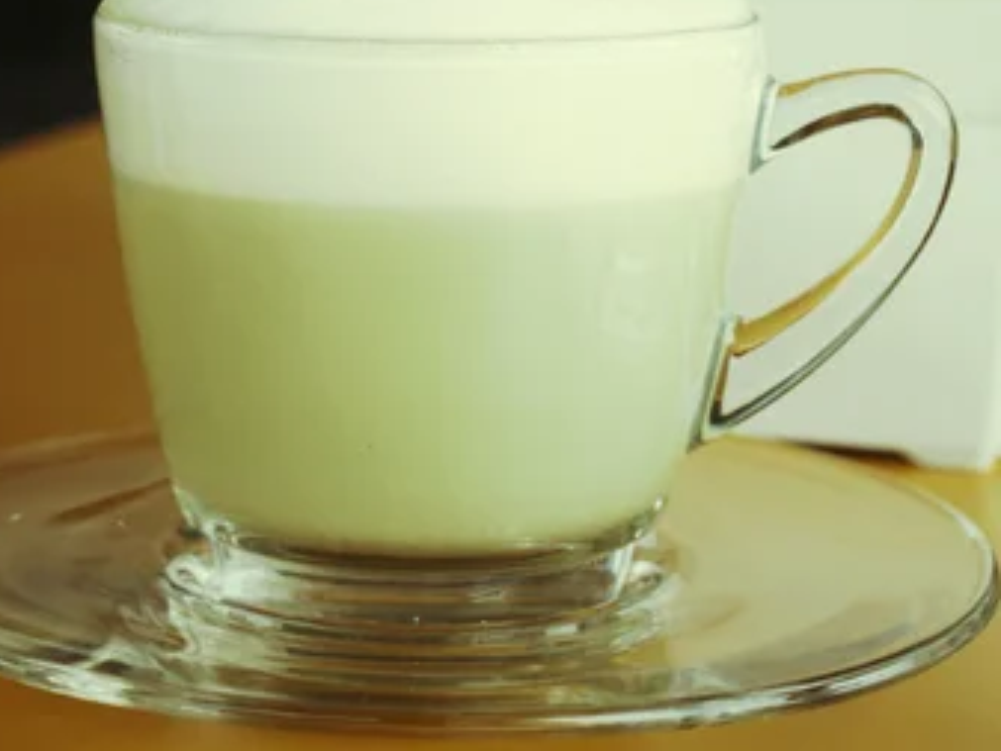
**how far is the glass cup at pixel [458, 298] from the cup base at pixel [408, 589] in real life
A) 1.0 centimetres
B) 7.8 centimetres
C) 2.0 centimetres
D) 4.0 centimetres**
D) 4.0 centimetres

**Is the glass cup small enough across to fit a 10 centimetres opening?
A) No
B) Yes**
B) Yes

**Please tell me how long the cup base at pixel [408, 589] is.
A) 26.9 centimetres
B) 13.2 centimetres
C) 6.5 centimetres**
C) 6.5 centimetres

